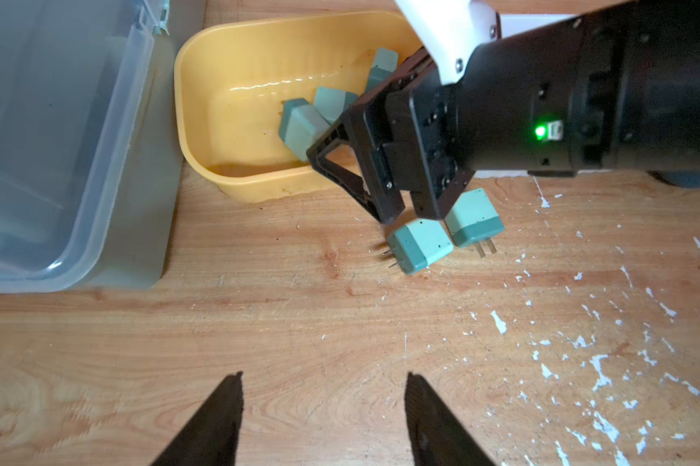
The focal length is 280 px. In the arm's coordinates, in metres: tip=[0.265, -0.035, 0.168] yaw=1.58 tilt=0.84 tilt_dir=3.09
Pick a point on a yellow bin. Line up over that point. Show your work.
Yellow bin: at (248, 65)
Going straight down, the gripper lands at: (308, 361)
Error right in the picture ≈ -0.068 m
Error up in the picture ≈ 0.279 m
Picture right, in the arm's axes = (cos(yaw), sin(yaw)) = (cos(1.58), sin(1.58)) = (-0.009, 1.000)
Picture up, in the arm's axes = (-sin(yaw), cos(yaw)) = (-1.000, -0.009)
Move = error right × picture right + error up × picture up = -0.068 × (-0.009, 1.000) + 0.279 × (-1.000, -0.009) = (-0.278, -0.071) m
Target = tip + move = (0.265, -0.035) + (-0.278, -0.071) = (-0.013, -0.106) m
Distance to move = √((-0.278)² + (-0.071)²) = 0.287 m
Lined up to begin with (within 0.02 m)? 0.287 ≥ 0.02, so no
